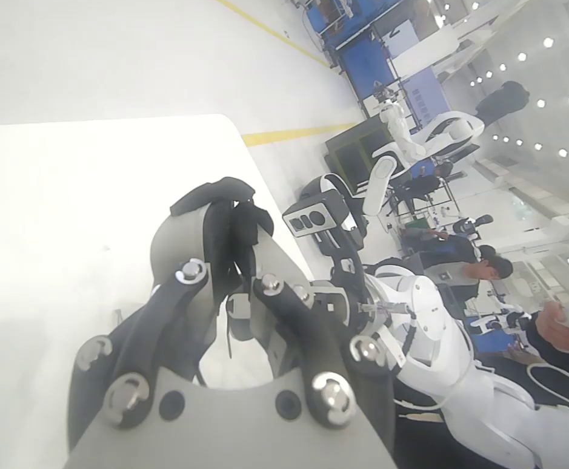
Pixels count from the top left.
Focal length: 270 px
> Determine whether the spot at pixel (556, 89) is positioned farther from the camera than the spot at pixel (130, 16). Yes or no?
Yes.
> Determine whether the spot at pixel (512, 231) is positioned farther from the camera than the spot at pixel (77, 218). Yes or no?
Yes.
> Determine whether the spot at pixel (544, 50) is positioned farther from the camera than the spot at pixel (58, 259). Yes or no?
Yes.
> Is the spot at pixel (28, 402) more than 0.1 meters from where the picture was taken? Yes or no?
Yes.
> Q: distance between the spot at pixel (130, 16) and the spot at pixel (77, 218)? No need to be exact. Reply in plain English.
It comes to 1.8 meters.
